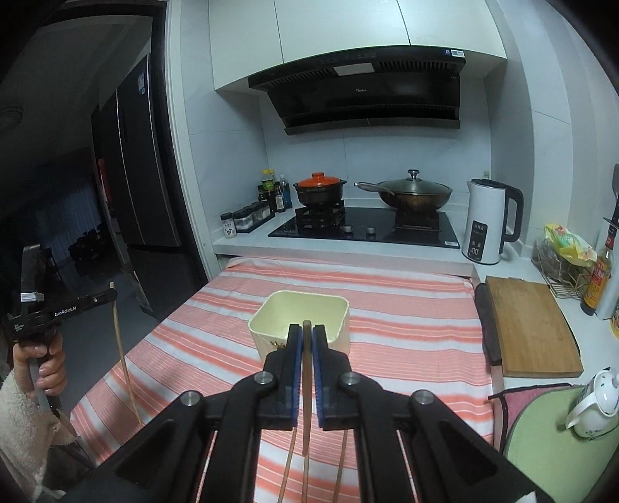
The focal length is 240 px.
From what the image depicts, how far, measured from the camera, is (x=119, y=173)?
1.081 meters

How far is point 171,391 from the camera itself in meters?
0.402

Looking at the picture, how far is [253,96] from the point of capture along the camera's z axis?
1113 millimetres

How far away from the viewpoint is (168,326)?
592 millimetres

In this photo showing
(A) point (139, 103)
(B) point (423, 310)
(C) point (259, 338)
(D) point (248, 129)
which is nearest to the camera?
(C) point (259, 338)

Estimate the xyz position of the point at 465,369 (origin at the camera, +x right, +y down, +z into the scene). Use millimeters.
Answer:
(313, 200, 361)

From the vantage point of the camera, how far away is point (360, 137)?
43.64 inches

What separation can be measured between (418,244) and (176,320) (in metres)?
0.812

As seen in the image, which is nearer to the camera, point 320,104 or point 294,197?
point 320,104

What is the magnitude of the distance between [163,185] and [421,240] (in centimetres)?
111.5

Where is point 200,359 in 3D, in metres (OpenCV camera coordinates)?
(-0.245, 0.212, 0.486)

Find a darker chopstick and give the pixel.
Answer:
(306, 387)

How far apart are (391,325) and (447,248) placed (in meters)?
0.391

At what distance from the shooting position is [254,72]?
2.464ft

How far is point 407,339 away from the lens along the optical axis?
18.55 inches

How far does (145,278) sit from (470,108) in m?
2.286

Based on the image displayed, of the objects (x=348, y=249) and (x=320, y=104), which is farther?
(x=320, y=104)

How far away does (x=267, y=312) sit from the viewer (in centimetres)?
46.9
